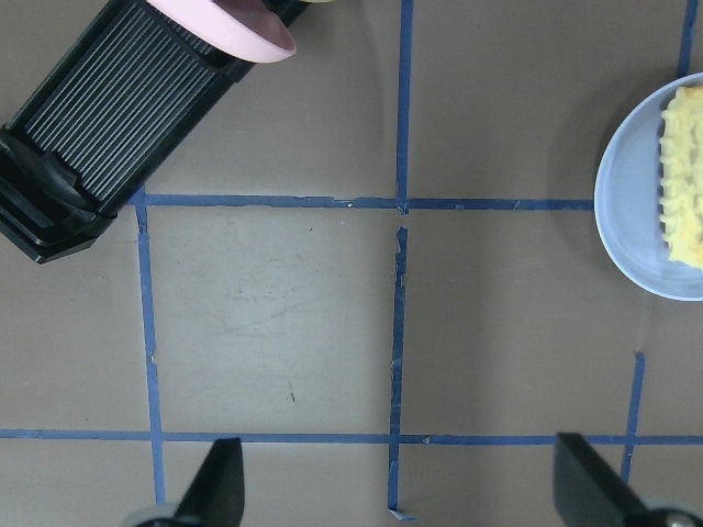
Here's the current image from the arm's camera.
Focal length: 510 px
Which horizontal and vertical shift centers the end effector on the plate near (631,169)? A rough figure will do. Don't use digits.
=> Two hundred thirty-four millimetres right / one hundred nine millimetres up.
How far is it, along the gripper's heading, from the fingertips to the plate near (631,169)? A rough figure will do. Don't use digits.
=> Three hundred thirteen millimetres.
